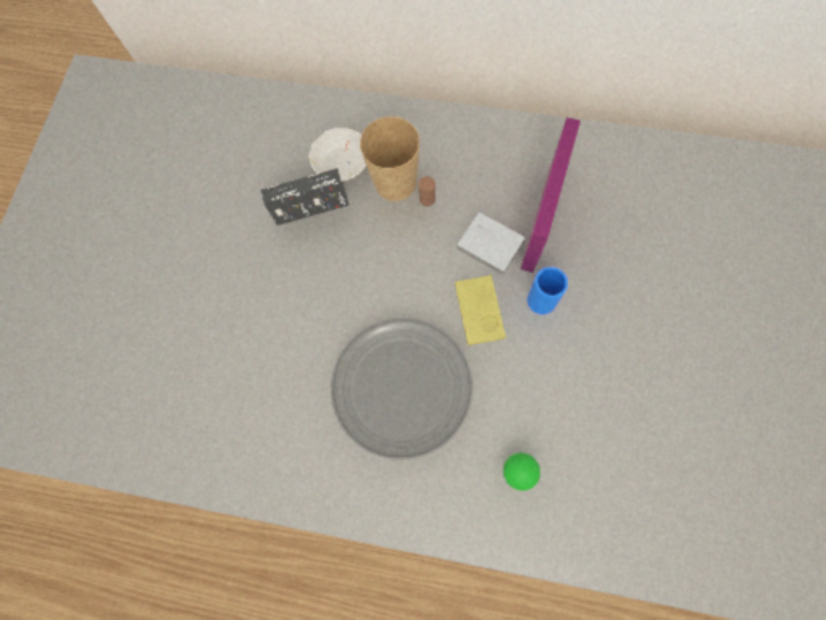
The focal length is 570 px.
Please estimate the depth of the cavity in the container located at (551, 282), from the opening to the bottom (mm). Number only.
82

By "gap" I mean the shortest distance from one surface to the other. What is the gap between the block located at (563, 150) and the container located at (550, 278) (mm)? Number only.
24

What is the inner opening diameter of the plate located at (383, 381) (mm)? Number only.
209

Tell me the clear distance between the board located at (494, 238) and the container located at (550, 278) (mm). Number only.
50

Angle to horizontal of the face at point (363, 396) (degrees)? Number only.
0

